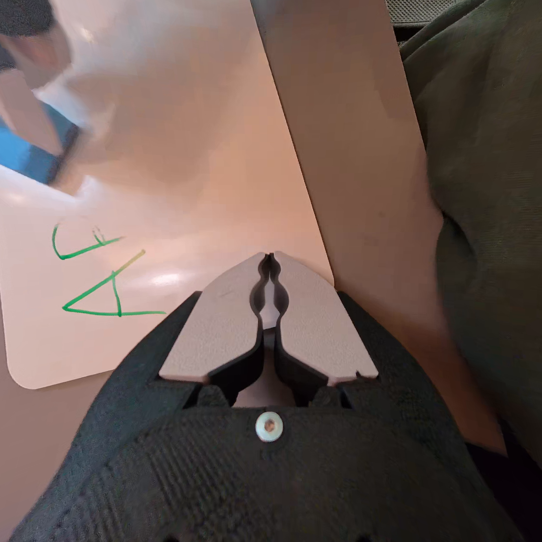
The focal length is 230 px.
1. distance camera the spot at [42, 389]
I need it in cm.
15.6 cm, roughly.
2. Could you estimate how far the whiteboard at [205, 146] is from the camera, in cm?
That's 16.2 cm.
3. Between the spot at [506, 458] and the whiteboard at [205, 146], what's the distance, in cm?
My estimate is 25.8 cm.
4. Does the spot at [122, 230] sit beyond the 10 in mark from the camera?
Nope
